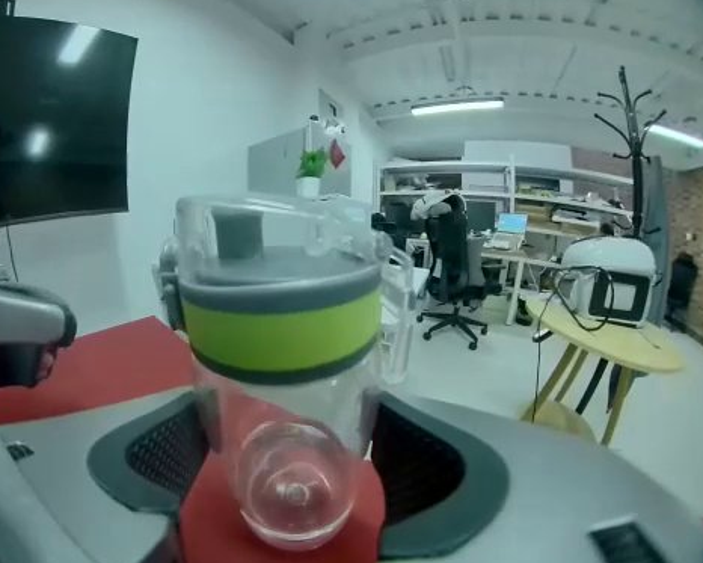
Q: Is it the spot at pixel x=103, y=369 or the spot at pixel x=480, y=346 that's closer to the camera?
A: the spot at pixel x=103, y=369
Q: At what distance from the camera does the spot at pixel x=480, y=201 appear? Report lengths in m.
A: 2.80 metres
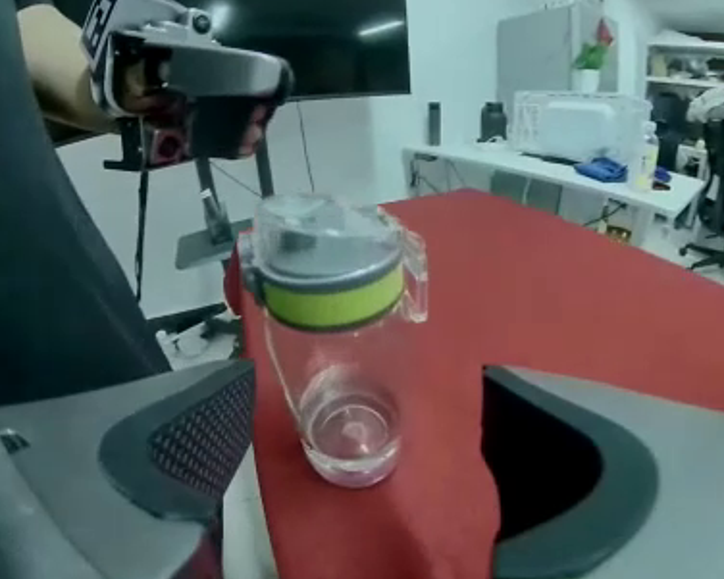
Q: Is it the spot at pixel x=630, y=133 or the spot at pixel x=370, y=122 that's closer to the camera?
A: the spot at pixel x=630, y=133
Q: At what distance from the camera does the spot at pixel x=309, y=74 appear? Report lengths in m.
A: 0.73 metres
